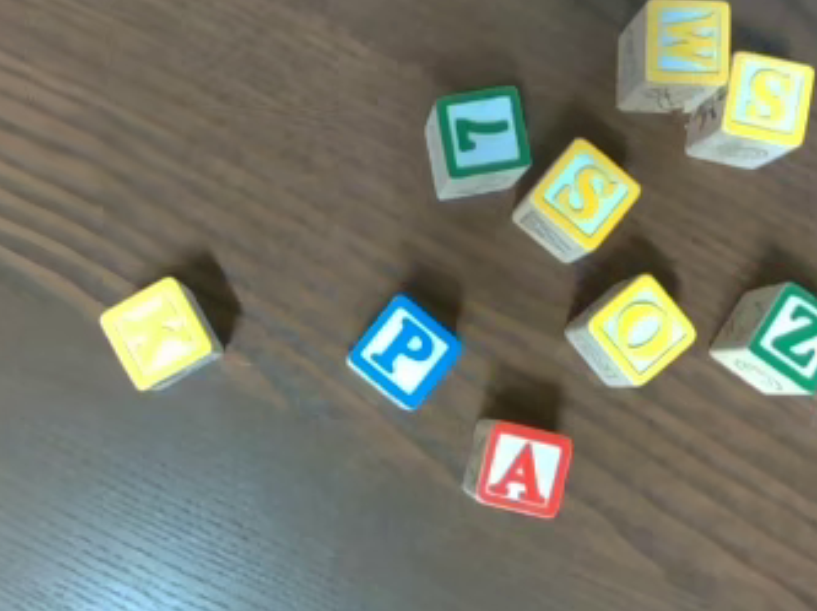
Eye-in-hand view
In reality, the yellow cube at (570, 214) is four centimetres wide.
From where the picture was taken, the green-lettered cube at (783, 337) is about twenty-eight centimetres away.
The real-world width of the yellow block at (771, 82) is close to three centimetres.
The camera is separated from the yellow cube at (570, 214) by twenty-eight centimetres.
